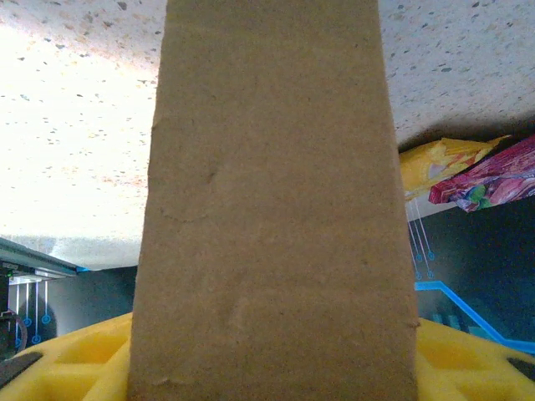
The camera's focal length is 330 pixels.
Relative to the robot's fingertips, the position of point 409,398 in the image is lower.
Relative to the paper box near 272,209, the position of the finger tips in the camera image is lower.
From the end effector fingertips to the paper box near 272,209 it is 46 mm.
